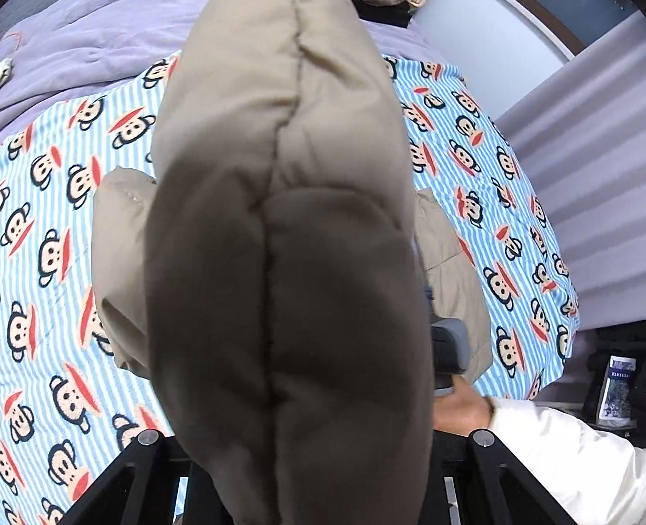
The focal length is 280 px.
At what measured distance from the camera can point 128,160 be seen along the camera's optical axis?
309 millimetres

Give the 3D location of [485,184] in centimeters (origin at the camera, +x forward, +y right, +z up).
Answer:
(47.6, 31.6, 15.8)

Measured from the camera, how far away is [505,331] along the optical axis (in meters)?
0.375

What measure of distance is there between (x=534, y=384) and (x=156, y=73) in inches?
33.61

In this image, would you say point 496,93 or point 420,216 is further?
point 496,93

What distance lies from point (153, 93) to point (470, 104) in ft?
2.177

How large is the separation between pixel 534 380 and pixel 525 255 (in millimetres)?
238

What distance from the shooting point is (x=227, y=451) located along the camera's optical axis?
0.154 feet

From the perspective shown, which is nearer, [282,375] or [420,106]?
[282,375]

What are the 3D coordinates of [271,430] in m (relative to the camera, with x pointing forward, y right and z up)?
(0.048, -0.010, -0.033)

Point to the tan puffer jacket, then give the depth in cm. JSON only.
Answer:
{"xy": [287, 262], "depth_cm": 5.5}

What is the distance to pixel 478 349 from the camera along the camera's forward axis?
1.062 feet

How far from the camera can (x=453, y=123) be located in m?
0.506

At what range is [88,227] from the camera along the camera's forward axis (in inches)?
10.67

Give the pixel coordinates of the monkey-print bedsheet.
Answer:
(38, 234)

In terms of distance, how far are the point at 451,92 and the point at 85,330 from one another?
815 millimetres

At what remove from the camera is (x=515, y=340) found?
1.222 feet

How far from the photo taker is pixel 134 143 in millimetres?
319

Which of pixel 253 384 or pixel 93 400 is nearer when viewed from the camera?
pixel 253 384
